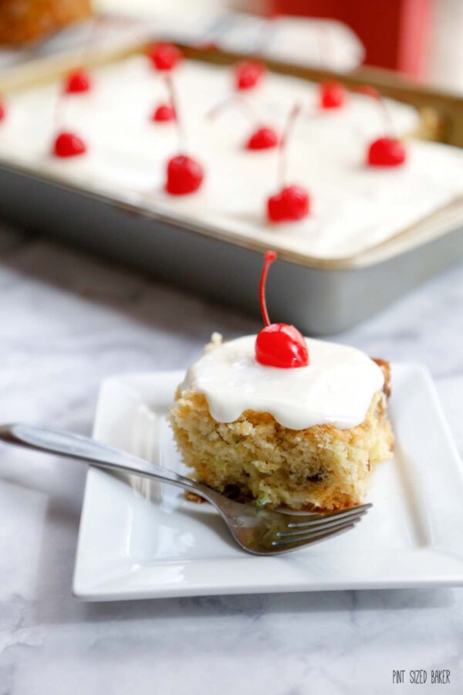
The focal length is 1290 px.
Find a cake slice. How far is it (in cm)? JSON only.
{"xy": [284, 418], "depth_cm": 42.6}
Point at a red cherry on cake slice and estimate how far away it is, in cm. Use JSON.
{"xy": [278, 334], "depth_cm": 44.3}
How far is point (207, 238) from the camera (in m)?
0.556
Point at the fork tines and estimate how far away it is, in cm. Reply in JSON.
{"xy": [319, 526], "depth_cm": 42.0}
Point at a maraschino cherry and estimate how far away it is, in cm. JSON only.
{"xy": [287, 194], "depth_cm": 58.5}
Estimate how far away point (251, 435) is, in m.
0.435
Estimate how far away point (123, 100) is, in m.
0.797
